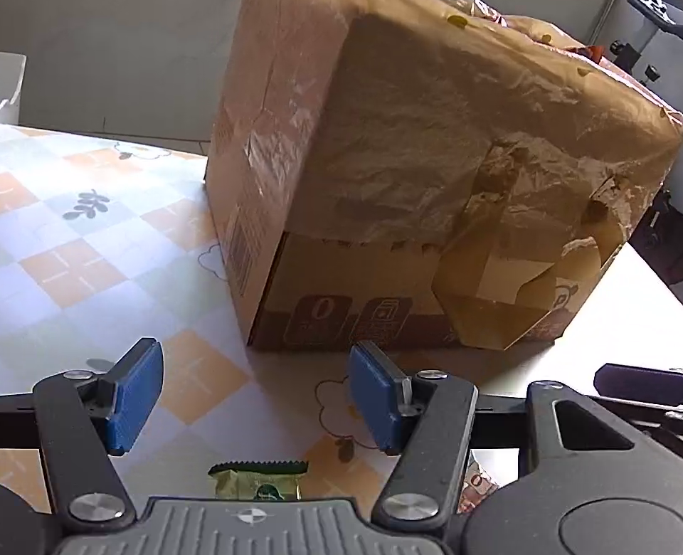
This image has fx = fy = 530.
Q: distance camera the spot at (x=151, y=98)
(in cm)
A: 140.0 centimeters, roughly.
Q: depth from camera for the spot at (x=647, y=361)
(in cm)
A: It's roughly 48.2 centimeters from the lens.
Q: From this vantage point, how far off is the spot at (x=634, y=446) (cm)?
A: 7.6 centimeters, roughly.
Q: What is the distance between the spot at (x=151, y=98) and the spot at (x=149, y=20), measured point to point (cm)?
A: Roughly 23.8 centimeters in a straight line.
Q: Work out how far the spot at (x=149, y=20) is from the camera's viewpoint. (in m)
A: Estimated at 1.241 meters.
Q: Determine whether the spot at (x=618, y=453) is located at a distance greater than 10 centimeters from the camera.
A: No
